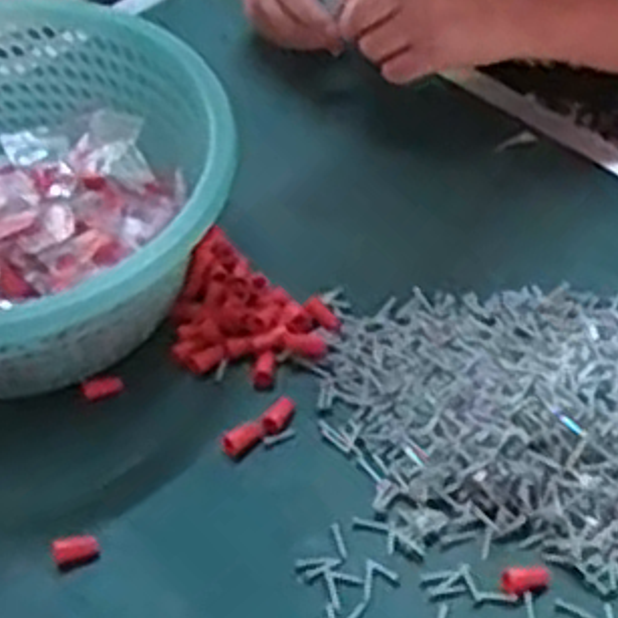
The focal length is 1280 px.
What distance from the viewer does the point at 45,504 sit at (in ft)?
2.216

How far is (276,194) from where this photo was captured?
92.2cm

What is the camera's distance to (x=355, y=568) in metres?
0.642

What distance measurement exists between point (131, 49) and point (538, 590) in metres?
0.421

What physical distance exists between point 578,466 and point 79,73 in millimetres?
406

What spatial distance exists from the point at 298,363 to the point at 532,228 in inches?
7.74

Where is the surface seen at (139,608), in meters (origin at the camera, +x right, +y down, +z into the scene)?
(-0.084, 0.149, 0.627)

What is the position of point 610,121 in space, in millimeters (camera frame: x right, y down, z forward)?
(225, -138, 970)

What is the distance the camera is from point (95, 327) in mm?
672

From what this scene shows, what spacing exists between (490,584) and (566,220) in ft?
0.938

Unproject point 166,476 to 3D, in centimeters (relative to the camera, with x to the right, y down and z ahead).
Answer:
(-7.7, 9.0, 68.7)

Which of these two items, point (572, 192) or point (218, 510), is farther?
point (572, 192)

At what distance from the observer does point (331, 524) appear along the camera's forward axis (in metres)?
0.659

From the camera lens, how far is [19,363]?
0.681m

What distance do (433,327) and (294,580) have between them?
0.606 feet

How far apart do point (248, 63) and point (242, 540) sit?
1.414 ft

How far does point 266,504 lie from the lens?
67.1 cm

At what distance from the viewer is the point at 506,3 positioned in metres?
0.829

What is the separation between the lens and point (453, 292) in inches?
30.37
